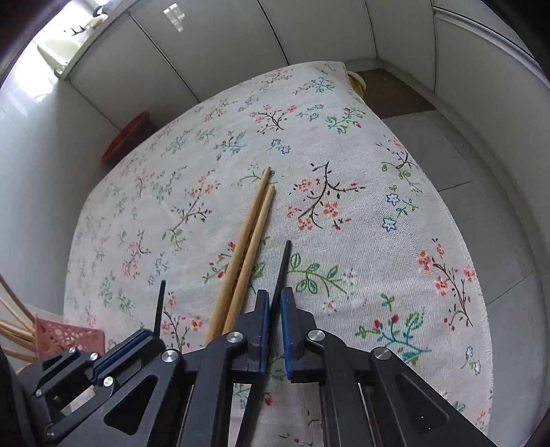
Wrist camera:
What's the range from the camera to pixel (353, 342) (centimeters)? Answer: 10.0
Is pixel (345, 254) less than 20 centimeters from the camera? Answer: yes
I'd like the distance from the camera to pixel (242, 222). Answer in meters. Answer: 0.157
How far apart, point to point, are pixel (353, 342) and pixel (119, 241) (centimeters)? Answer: 27.9
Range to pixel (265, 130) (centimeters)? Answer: 18.7
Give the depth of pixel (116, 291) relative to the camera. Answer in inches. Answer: 7.5
